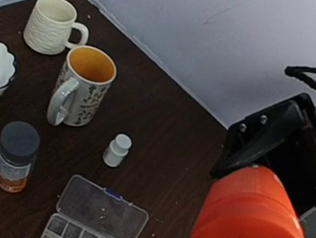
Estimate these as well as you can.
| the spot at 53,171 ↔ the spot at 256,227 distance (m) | 0.44 |
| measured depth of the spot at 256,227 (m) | 0.11 |
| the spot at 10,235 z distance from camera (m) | 0.40 |
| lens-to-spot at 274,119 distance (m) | 0.21 |
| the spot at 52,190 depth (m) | 0.48 |
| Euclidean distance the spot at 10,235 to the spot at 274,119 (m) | 0.38 |
